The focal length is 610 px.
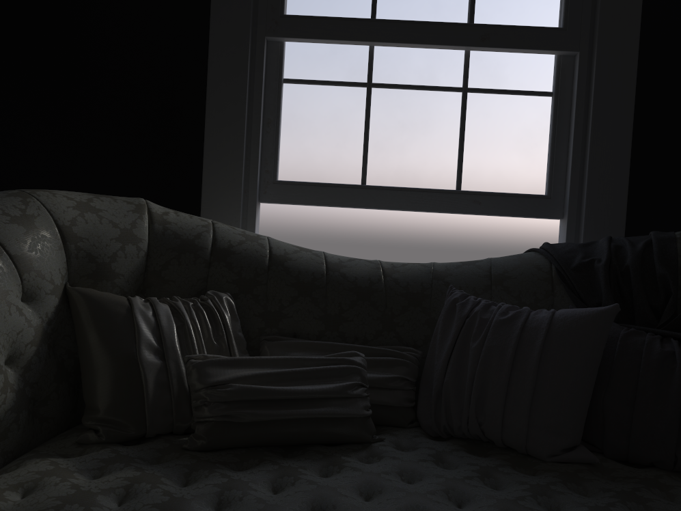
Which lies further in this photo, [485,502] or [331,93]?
[331,93]

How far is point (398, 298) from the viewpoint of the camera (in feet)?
6.94

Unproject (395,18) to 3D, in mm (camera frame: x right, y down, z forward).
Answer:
(243, -1037, 2681)

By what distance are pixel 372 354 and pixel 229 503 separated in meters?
0.79

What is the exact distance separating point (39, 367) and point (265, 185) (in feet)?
4.42

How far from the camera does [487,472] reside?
60.2 inches

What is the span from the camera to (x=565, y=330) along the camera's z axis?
1727 mm

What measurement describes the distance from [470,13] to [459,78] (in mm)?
272

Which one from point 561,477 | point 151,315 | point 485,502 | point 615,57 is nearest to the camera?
point 485,502

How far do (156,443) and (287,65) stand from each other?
1.80 metres

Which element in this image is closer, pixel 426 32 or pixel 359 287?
pixel 359 287

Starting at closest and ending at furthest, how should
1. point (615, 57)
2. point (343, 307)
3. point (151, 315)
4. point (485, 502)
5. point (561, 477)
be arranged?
1. point (485, 502)
2. point (561, 477)
3. point (151, 315)
4. point (343, 307)
5. point (615, 57)

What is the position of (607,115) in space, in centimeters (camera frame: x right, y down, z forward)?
(114, -60, 260)

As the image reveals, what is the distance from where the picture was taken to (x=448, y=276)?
2175mm

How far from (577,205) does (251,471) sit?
1896 mm

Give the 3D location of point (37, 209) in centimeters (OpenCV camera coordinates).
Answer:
(-89, -14, 179)

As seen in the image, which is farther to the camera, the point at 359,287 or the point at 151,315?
the point at 359,287

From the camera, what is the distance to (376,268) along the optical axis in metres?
2.21

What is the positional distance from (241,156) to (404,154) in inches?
28.6

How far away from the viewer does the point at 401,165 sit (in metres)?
2.74

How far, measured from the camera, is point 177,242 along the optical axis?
2074 mm

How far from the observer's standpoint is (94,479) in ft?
4.48

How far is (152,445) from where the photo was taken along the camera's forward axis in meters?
1.58
